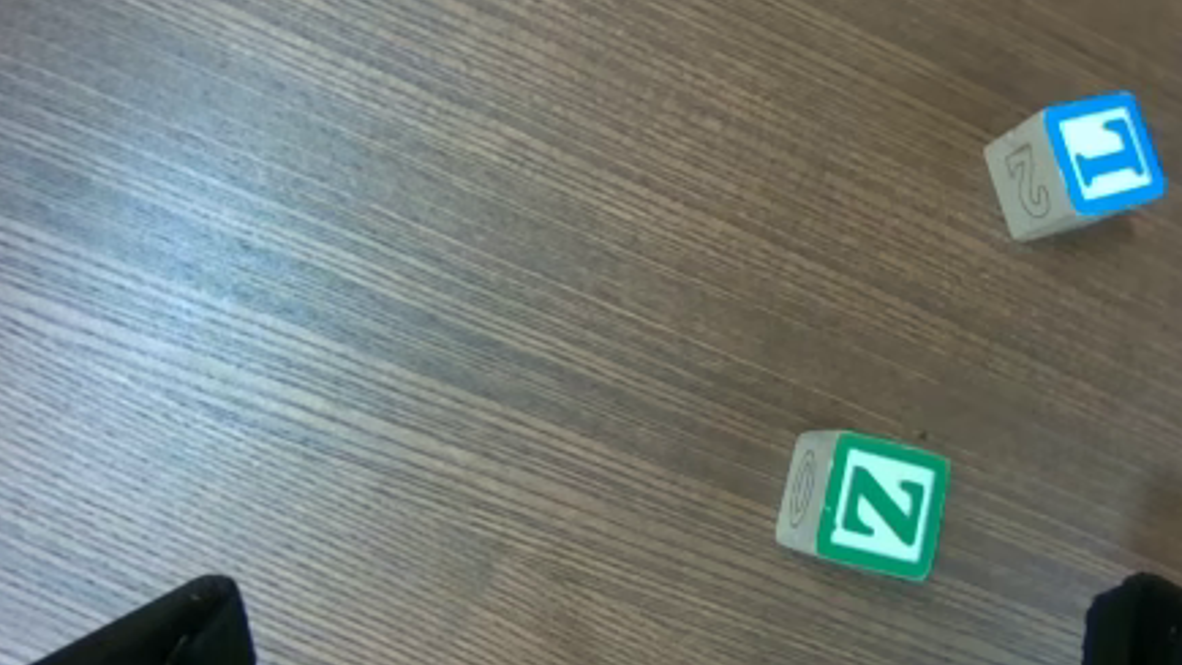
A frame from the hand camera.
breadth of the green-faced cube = 1.5in
